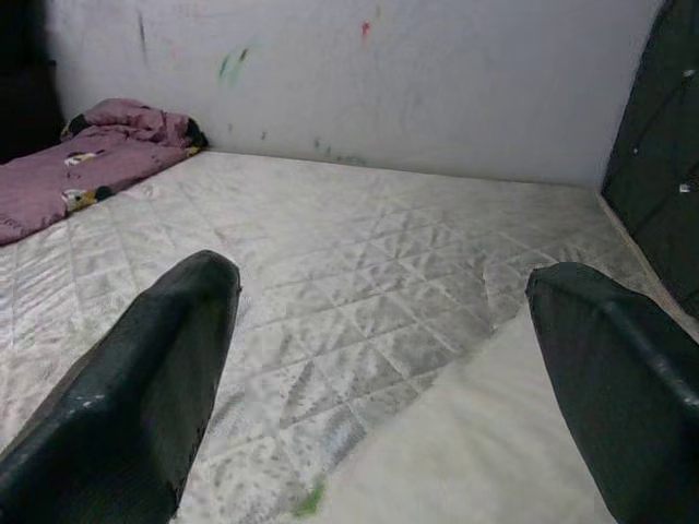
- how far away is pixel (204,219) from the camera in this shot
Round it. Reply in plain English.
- Pixel (204,219) is at a depth of 41 inches.
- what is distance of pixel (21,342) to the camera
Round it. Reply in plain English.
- From the viewpoint of this photo, pixel (21,342) is 27 inches away.
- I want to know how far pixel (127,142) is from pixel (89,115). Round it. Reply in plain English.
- Pixel (127,142) and pixel (89,115) sit about 9 inches from each other.
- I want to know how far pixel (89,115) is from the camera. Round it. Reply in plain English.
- From the lens, pixel (89,115) is about 59 inches away.
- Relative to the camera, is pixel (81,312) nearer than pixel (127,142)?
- Yes
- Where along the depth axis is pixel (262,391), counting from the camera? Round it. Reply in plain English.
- The range from the camera to pixel (262,391) is 23 inches.
